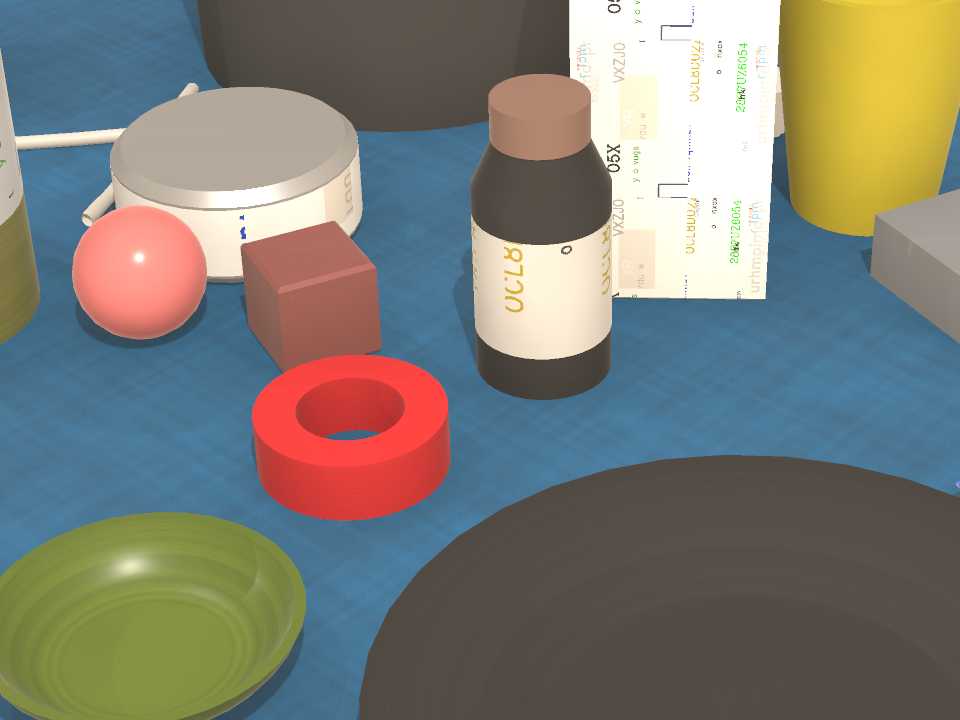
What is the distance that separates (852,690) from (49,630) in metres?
0.21

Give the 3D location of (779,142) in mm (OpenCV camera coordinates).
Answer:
(111, -80, 798)

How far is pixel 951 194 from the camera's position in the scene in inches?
28.14

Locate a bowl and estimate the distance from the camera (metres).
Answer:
[146, 619], 0.575 metres

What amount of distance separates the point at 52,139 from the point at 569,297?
0.844ft

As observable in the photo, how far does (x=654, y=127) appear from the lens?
67.5cm

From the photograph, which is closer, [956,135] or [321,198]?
[321,198]

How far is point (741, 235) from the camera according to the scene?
694 mm

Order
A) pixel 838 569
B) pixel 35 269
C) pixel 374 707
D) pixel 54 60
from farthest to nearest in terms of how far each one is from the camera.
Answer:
pixel 54 60, pixel 35 269, pixel 838 569, pixel 374 707

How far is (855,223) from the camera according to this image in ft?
2.42

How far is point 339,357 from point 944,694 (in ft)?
0.69

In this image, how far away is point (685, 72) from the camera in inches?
26.13

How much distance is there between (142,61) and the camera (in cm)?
87.3

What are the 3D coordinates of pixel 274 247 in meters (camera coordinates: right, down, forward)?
(-0.065, -0.035, 0.680)

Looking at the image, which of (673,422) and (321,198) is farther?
(321,198)

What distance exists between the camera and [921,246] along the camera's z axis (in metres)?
0.69

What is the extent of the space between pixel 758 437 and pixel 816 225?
0.422 feet

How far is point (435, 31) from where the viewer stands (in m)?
0.79
